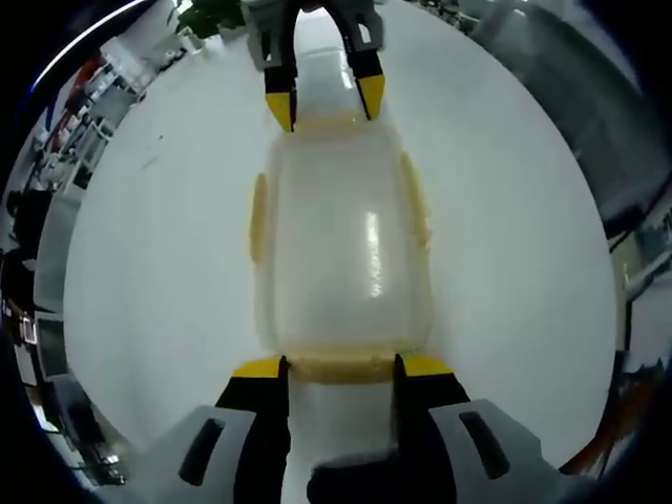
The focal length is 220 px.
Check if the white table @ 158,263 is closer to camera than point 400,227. No
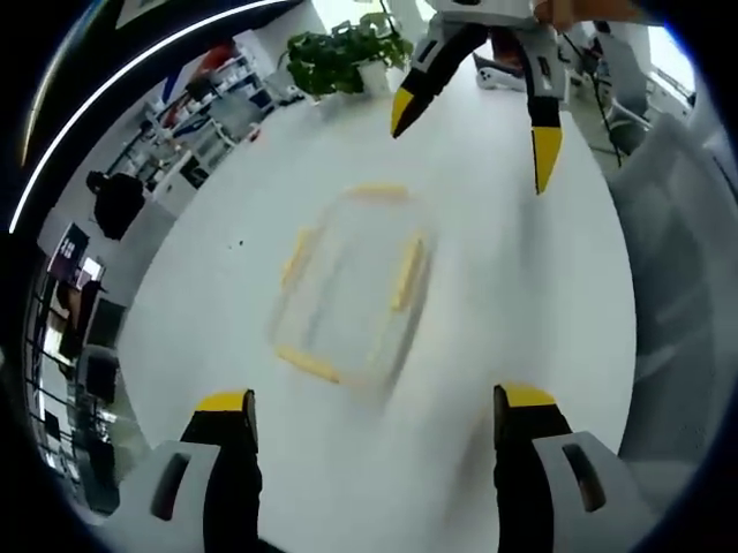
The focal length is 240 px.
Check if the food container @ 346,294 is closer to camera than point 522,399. No
